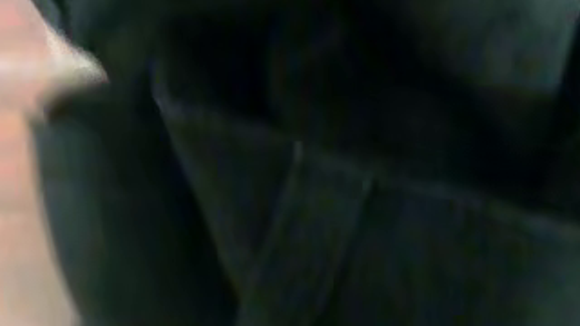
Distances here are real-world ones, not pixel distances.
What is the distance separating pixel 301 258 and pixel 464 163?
0.124 ft

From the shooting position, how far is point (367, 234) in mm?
106

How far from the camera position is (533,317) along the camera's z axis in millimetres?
105

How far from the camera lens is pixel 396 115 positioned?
0.382 ft

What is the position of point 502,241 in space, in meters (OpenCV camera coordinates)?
(0.039, 0.014, 0.105)

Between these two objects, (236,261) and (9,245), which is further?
(9,245)

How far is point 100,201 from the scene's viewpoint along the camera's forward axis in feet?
0.384

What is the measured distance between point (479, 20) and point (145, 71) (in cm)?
6.7

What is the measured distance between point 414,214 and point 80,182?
0.210 ft

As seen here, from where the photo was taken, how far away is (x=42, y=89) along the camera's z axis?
0.634ft

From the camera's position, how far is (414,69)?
12.0cm

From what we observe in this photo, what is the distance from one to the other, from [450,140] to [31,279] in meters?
0.147

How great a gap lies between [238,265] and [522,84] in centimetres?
6.7

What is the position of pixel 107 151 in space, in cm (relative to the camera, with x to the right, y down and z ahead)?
(-3.5, -0.2, 11.6)

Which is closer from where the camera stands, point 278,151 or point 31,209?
point 278,151

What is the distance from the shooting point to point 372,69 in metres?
0.120

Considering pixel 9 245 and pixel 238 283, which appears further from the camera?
pixel 9 245

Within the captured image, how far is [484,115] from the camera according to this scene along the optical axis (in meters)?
0.118

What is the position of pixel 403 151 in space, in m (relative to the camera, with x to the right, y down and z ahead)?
(0.022, -0.002, 0.113)

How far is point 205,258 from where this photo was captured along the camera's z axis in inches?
4.48

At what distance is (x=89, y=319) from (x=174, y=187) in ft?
0.105
